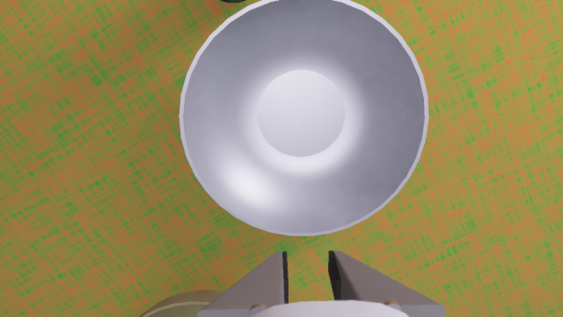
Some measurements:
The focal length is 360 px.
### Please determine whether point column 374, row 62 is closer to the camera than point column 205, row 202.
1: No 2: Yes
2

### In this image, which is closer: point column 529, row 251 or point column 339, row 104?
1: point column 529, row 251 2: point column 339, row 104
2

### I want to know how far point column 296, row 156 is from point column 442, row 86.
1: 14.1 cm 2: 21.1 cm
1

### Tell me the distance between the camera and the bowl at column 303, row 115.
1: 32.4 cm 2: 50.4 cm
1

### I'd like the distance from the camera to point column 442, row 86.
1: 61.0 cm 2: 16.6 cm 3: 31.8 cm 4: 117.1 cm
3

